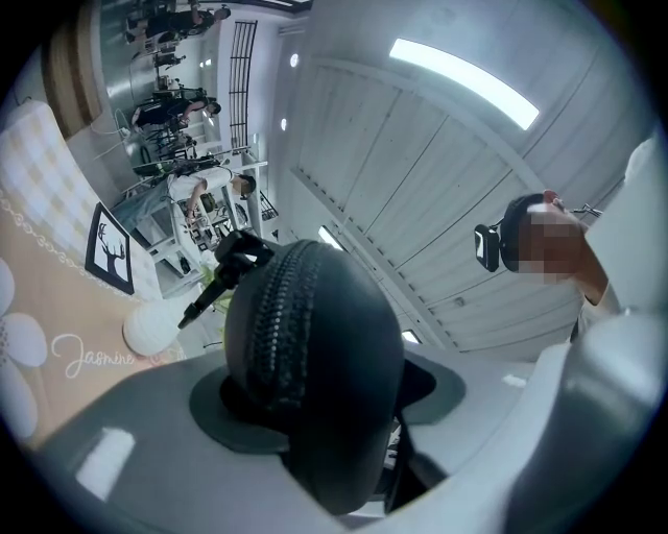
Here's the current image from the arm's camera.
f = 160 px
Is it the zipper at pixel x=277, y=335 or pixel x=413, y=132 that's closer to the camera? the zipper at pixel x=277, y=335
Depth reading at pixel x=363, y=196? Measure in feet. roughly 6.9 feet
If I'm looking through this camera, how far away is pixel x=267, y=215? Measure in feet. roughly 12.8 feet
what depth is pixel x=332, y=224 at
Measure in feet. roughly 9.4 feet
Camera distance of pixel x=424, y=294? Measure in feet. roughly 6.8 feet
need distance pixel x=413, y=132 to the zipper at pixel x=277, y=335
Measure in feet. roughly 6.5 feet
